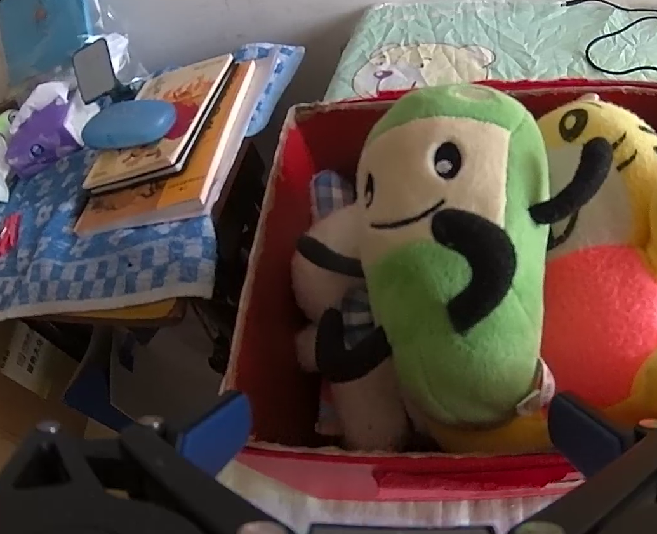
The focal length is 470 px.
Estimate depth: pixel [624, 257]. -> That's 16.0 cm.
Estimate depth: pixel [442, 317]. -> That's 13.7 cm.
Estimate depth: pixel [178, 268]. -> That's 41.0 cm.
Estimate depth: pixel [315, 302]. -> That's 21.4 cm.
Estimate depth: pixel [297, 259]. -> That's 22.3 cm.
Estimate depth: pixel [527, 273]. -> That's 14.0 cm.
